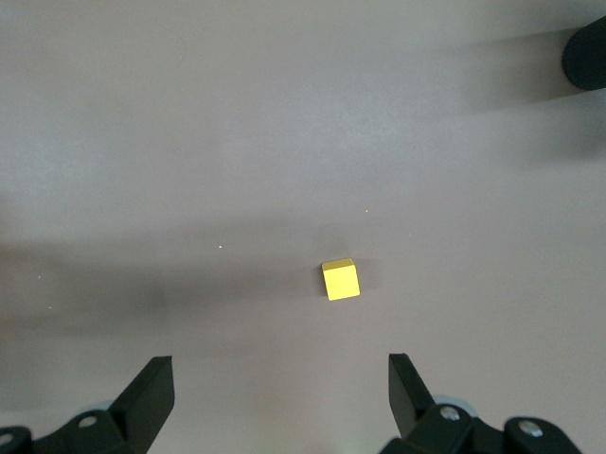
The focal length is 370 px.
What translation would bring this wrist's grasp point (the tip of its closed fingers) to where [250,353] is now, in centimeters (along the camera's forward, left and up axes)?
(47.7, 8.6, -15.9)

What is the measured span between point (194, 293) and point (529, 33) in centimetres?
67.1

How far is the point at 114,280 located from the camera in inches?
24.42

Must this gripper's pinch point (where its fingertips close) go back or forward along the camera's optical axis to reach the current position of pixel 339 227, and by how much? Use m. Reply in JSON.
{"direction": "forward", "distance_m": 0.439}

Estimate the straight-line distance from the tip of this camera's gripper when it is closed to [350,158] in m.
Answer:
0.461

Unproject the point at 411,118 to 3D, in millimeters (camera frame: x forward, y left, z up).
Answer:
(572, -166, 172)

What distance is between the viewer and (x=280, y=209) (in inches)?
23.55

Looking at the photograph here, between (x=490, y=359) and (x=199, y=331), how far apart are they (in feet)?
1.682

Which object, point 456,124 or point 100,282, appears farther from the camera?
point 100,282

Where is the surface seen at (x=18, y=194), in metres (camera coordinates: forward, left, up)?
(0.595, 0.471, 0.056)

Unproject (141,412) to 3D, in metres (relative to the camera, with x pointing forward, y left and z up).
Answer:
(0.121, 0.054, -0.061)

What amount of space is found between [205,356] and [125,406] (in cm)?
56.6

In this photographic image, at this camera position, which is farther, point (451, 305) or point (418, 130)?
point (451, 305)

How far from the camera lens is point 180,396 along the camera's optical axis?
656mm

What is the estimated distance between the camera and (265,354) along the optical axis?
2.105 ft

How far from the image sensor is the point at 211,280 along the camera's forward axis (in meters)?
0.619

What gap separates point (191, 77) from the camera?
1.848 feet

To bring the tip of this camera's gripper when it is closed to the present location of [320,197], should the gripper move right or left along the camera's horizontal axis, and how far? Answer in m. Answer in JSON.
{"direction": "right", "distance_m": 0.035}

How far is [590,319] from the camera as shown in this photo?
627 mm

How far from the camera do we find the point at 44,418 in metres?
0.665

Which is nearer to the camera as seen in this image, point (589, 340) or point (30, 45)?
point (30, 45)

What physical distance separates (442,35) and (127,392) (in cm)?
61.5

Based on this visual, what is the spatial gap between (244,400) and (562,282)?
1.937ft

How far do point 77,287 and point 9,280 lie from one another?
11.5cm

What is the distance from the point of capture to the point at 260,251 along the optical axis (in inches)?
24.03
